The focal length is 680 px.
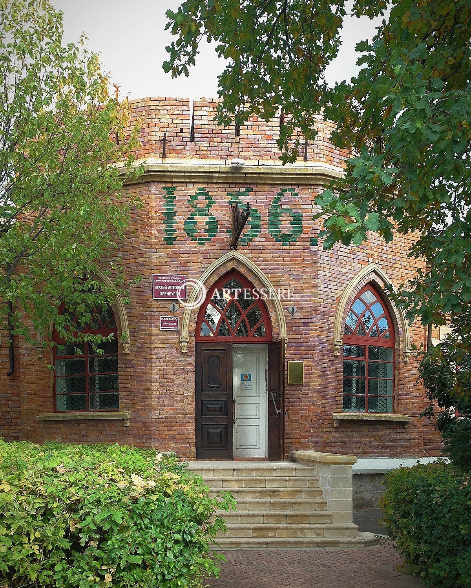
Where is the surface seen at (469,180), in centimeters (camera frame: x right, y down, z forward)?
(185, -90, 541)

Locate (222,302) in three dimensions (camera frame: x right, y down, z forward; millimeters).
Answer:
(-249, 165, 13320)

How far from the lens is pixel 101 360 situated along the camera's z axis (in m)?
13.5

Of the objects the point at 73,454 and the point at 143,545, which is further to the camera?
the point at 73,454

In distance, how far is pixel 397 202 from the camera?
5012 millimetres

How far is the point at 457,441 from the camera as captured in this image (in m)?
10.6

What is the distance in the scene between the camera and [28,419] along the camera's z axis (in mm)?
13766

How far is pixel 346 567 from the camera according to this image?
8477mm

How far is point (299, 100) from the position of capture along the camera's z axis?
9438mm

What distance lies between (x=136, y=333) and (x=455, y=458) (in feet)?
19.8

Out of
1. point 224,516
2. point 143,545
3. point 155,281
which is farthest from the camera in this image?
point 155,281

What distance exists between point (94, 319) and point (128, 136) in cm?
369

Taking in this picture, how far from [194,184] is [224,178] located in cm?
59

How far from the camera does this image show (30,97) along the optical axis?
1120 centimetres

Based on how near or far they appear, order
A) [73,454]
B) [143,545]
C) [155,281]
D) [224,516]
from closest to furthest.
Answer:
[143,545] → [73,454] → [224,516] → [155,281]

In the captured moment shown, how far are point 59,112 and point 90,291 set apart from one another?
3.37 m

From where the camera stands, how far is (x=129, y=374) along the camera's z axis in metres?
12.8

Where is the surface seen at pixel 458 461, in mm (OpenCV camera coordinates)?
(3430, 2590, 10500)

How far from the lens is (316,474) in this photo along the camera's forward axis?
1130 centimetres

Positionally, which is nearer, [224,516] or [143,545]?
[143,545]

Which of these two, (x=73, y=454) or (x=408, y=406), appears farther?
(x=408, y=406)

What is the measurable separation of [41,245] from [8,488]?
6596 mm

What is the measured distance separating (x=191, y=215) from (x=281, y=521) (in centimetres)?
584
